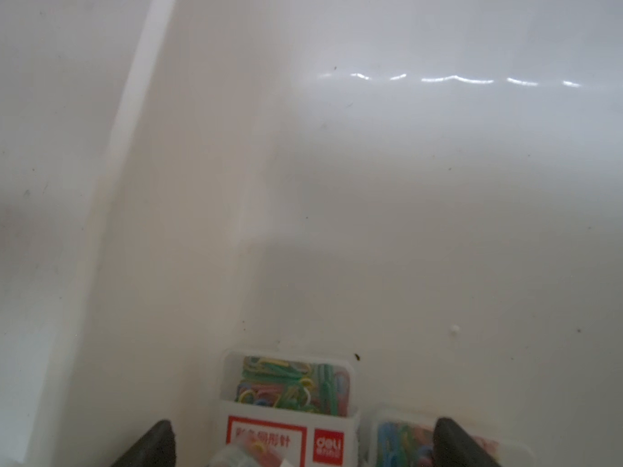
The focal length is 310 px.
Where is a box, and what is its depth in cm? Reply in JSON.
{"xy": [314, 439], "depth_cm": 10.3}
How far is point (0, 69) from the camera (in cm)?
19.2
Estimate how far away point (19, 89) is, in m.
0.187
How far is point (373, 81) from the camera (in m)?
0.133
